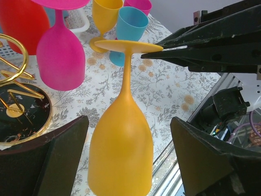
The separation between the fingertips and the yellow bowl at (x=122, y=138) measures 0.025m.
